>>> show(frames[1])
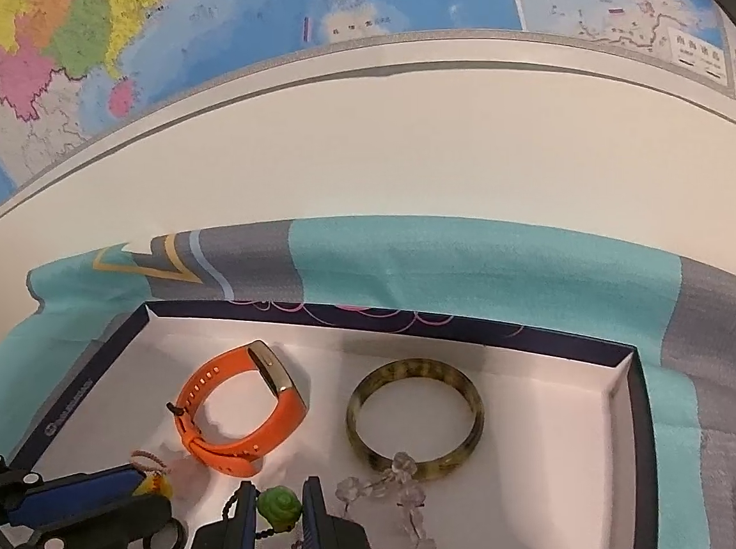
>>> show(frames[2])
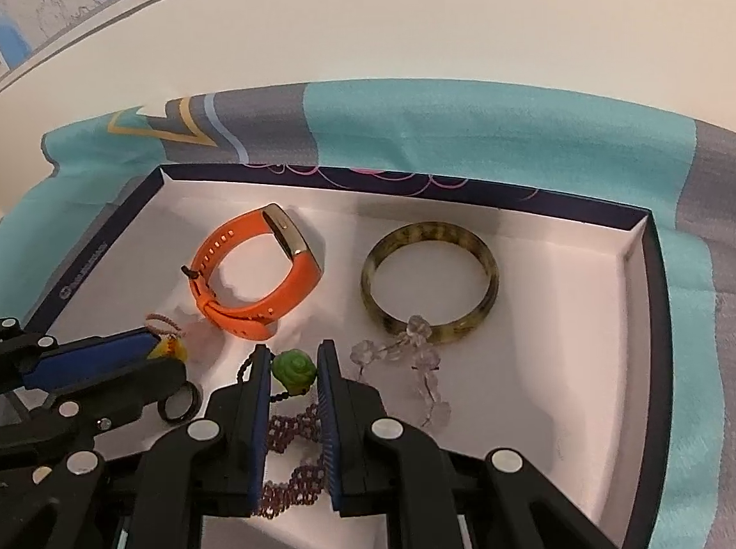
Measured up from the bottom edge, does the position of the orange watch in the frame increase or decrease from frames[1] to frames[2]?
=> increase
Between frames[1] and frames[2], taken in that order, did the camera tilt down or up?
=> down
